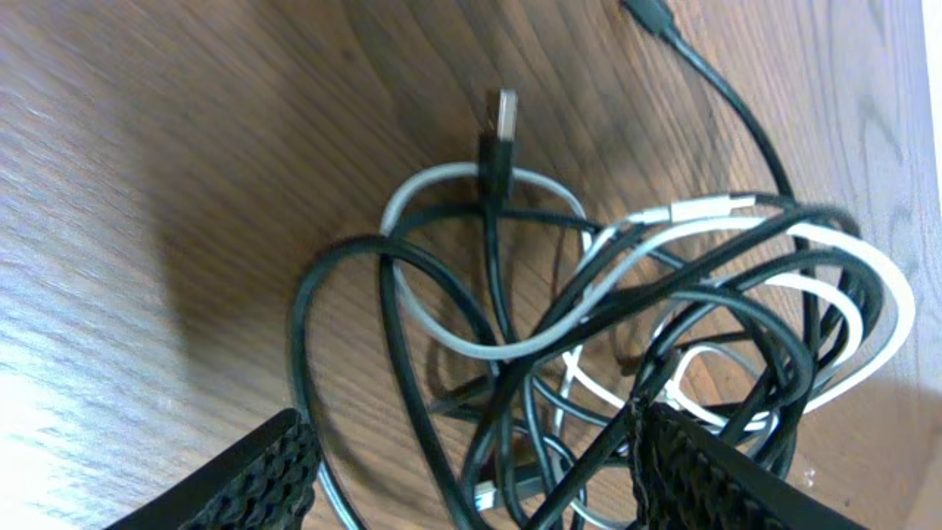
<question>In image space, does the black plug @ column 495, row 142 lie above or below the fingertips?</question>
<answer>Above.</answer>
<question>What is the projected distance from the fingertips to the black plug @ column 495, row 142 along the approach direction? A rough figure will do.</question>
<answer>0.08m.</answer>
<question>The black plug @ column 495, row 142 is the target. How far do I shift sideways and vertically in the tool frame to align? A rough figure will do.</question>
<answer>Right by 0.01m and up by 0.04m.</answer>
